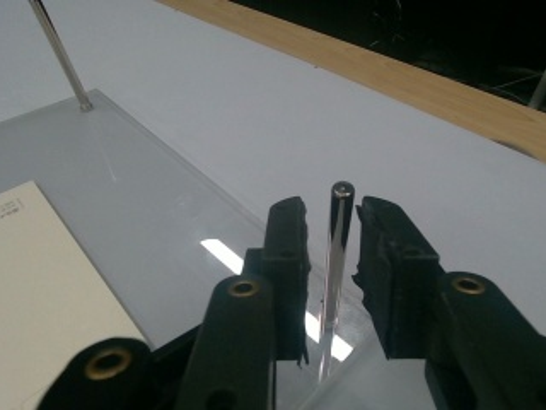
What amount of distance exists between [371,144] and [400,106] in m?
0.052

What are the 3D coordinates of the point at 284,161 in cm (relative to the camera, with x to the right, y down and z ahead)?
(0.7, -2.5, 21.5)

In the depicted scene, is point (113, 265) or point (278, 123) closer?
point (113, 265)

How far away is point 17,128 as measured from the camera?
25.0 cm

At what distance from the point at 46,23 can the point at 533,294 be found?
0.281m

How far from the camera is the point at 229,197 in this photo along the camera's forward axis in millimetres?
195

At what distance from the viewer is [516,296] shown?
0.483 ft

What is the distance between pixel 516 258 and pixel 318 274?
0.091m

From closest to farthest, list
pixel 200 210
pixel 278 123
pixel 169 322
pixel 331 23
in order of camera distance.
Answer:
pixel 169 322, pixel 200 210, pixel 278 123, pixel 331 23

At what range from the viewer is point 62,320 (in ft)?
0.489

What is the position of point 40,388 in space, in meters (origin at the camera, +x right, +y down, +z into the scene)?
(-0.079, 0.062, 0.131)

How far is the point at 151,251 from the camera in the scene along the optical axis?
0.564 feet

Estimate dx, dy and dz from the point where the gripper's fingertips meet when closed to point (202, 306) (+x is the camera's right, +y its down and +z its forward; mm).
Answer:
(-45, 34, 39)

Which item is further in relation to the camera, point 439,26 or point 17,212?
point 439,26

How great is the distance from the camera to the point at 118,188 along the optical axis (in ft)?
0.667

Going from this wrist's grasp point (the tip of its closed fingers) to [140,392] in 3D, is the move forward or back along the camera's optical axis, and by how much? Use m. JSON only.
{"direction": "back", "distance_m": 0.056}

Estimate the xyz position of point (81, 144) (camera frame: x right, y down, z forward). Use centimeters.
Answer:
(-11.7, -3.7, 23.4)

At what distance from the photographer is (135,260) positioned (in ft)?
0.553

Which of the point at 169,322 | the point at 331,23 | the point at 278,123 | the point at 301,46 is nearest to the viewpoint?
the point at 169,322

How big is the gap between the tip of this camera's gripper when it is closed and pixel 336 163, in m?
0.107

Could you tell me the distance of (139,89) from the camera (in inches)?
11.06

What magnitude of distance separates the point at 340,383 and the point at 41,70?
1.066ft

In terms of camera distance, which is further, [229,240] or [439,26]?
[439,26]

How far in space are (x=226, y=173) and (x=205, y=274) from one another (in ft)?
0.220

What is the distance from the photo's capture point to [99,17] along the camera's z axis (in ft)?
1.281

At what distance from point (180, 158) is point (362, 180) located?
10.6 centimetres

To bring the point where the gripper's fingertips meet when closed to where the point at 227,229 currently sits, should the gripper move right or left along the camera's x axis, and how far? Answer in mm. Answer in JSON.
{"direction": "left", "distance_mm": 38}
